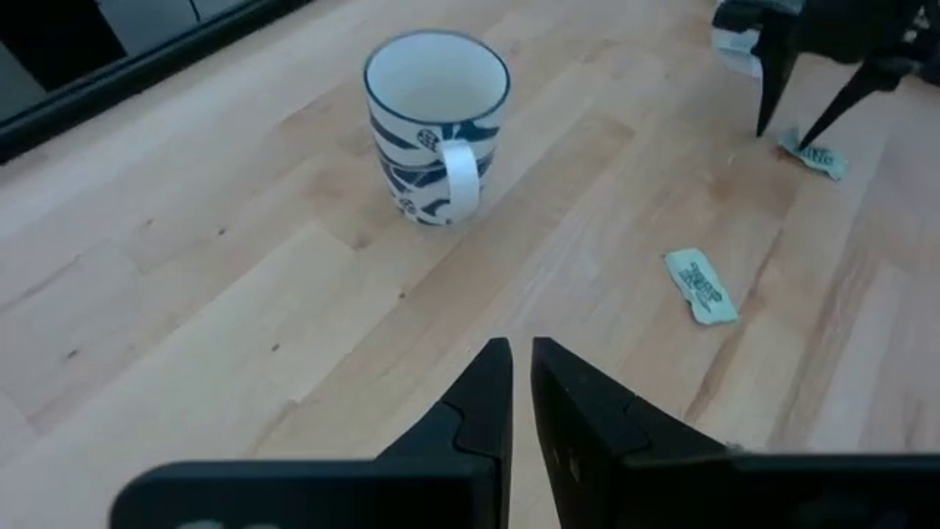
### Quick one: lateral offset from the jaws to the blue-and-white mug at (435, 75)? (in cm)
Left: 3.6cm

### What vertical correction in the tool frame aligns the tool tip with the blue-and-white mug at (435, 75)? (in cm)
Up: 6.9cm

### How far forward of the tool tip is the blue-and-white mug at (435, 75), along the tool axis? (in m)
0.237m

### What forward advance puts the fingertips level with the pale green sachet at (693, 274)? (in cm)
23.3cm

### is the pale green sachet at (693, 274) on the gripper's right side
Yes

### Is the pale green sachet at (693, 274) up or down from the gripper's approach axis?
Down

